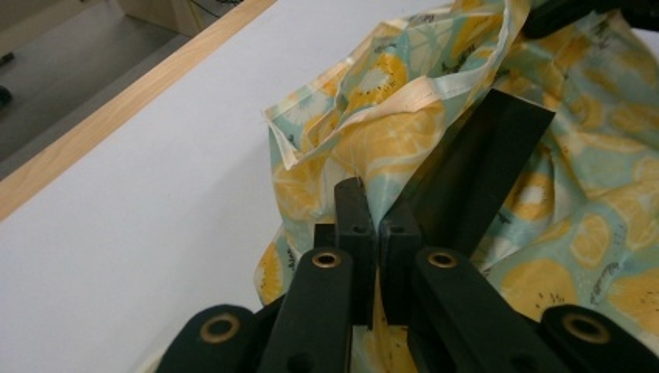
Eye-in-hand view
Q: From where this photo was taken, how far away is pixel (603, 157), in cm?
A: About 22.7 centimeters
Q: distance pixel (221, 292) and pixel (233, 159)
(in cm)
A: About 12.3 centimeters
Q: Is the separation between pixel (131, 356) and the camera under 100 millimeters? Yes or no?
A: No
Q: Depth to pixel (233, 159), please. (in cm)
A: About 31.0 centimeters
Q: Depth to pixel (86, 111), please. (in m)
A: About 1.273 meters
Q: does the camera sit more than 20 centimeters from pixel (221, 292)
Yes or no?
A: Yes
